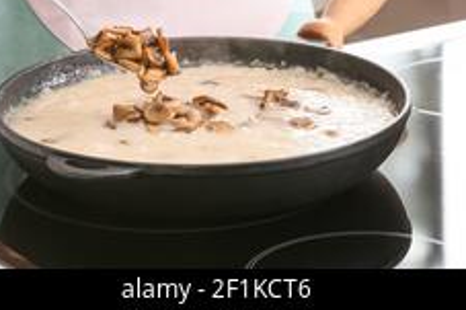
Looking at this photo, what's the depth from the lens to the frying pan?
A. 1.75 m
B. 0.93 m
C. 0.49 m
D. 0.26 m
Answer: A. 1.75 m
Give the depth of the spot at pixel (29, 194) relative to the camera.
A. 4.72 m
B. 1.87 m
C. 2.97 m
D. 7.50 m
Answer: B. 1.87 m
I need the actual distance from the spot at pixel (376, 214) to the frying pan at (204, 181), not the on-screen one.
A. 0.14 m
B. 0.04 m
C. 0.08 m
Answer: A. 0.14 m
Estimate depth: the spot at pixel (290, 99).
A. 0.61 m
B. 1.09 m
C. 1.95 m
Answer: C. 1.95 m
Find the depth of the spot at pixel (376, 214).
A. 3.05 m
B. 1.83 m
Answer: B. 1.83 m
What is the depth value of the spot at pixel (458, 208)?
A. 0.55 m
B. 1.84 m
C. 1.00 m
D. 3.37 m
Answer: B. 1.84 m
